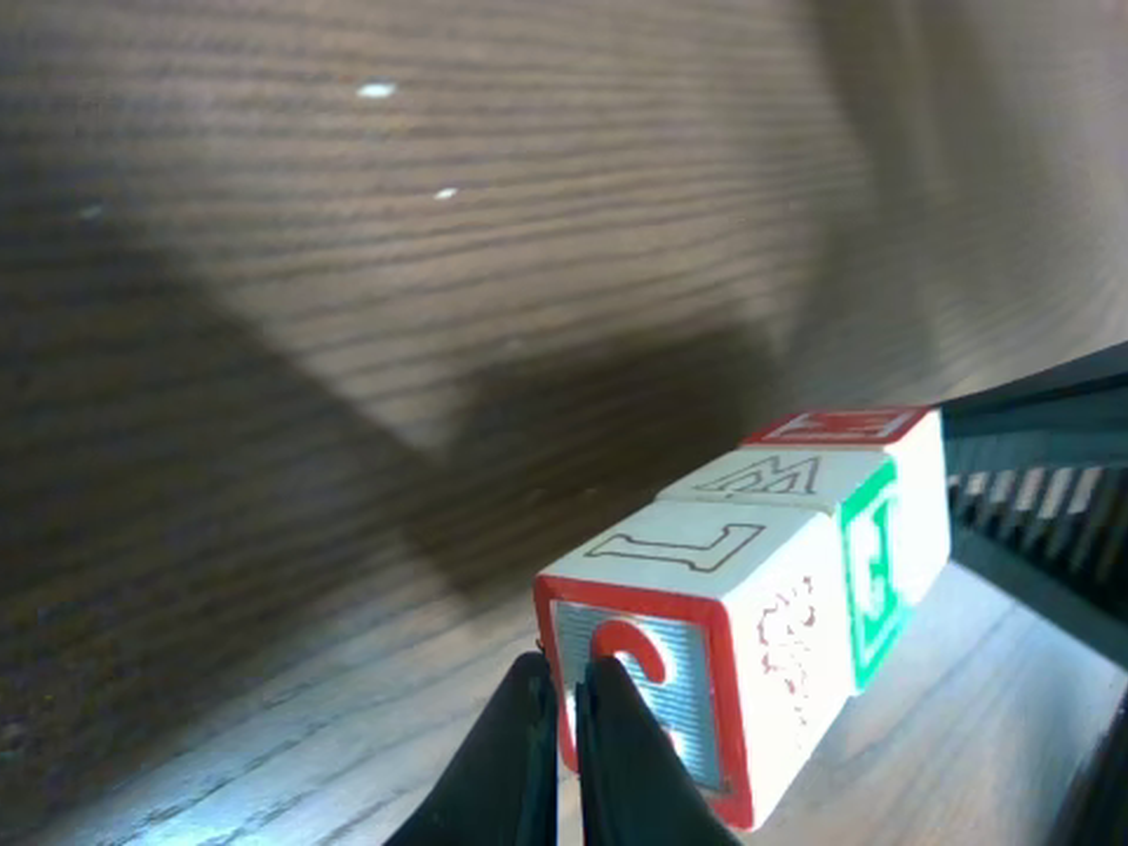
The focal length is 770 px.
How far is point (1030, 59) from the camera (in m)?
0.326
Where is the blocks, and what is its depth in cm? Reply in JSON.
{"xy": [788, 600], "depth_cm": 9.7}
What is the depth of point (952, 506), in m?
0.163
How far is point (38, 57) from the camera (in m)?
0.085
